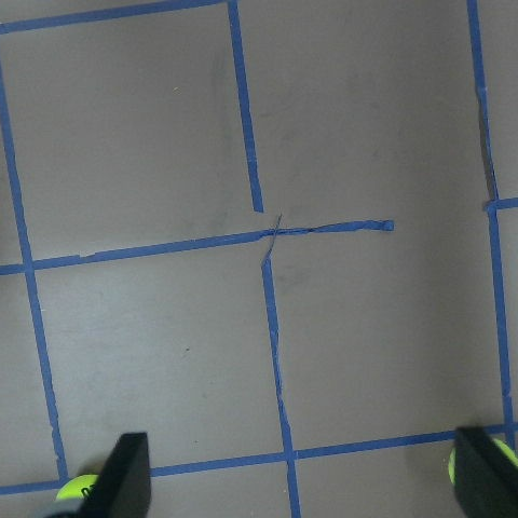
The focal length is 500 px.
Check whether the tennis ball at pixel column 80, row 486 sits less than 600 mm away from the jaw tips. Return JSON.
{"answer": true}
